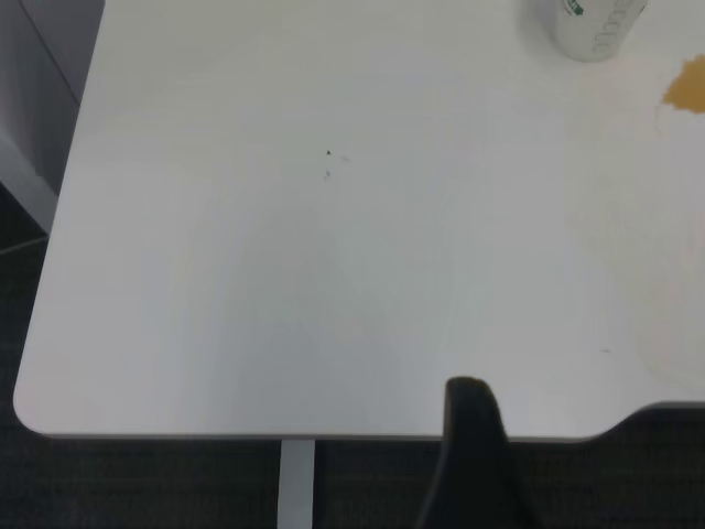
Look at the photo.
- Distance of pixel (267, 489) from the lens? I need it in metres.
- 1.238 metres from the camera.
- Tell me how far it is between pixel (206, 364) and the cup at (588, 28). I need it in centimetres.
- About 41.4 centimetres.
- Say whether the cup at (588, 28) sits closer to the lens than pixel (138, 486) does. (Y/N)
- Y
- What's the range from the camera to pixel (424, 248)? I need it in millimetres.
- Pixel (424, 248) sits about 532 millimetres away.
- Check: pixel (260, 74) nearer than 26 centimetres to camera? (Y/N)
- N
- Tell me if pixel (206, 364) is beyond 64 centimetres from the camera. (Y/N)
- N
